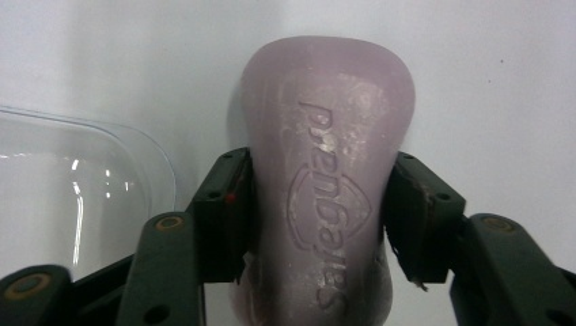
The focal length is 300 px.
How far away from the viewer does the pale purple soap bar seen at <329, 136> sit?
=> ~0.074m
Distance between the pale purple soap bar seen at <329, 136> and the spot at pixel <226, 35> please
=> ~0.058m
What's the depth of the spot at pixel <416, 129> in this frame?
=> ~0.107m
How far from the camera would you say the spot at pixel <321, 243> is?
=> ~0.075m
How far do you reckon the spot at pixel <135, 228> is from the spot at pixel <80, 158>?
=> ~0.033m
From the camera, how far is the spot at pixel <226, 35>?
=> ~0.103m
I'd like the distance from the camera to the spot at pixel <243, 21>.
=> ~0.103m
